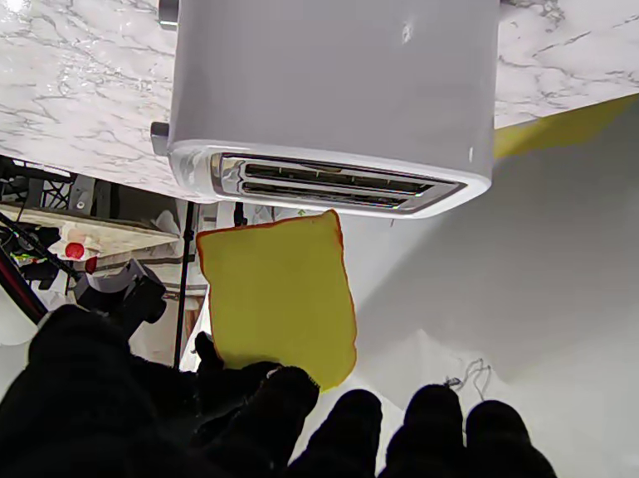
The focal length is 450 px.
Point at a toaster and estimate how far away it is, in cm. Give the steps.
Pixel: (331, 71)
Opposite edges: (176, 51), (495, 84)
Size in the image = √((495 − 176)² + (84 − 51)²) = 321 px
Actual size ≈ 20.9 cm
Distance = focal length × actual size ÷ size in the image = 450 × 20.9 ÷ 321 = 29.3 cm
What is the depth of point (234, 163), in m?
0.292
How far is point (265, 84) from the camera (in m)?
0.266
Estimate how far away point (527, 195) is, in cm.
78.4
